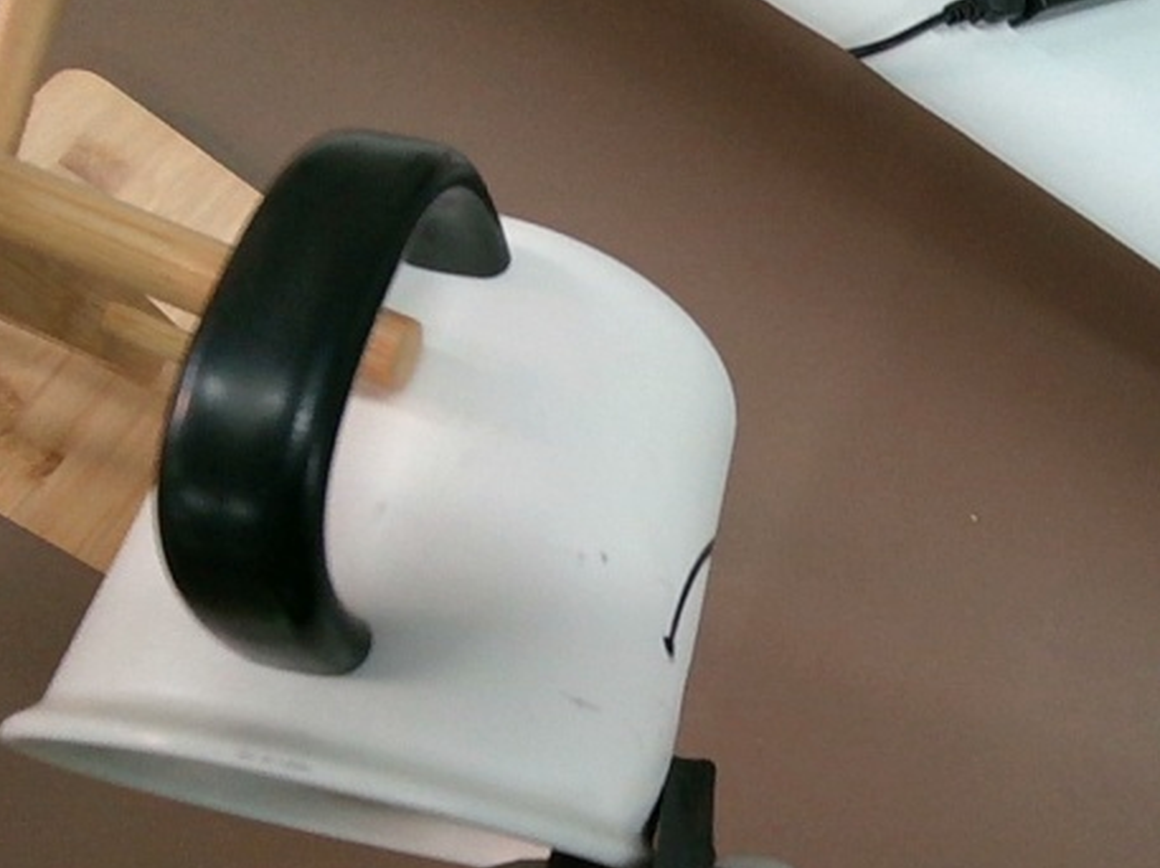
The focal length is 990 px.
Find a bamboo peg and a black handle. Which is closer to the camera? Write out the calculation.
Bamboo peg: pixel (133, 247), depth ≈ 11.7 cm
Black handle: pixel (295, 399), depth ≈ 8.9 cm
Comparison: 8.9 < 11.7
Closer to the camera: black handle
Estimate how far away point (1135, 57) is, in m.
0.610
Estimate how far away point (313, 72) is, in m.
0.428
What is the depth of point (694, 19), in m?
0.495
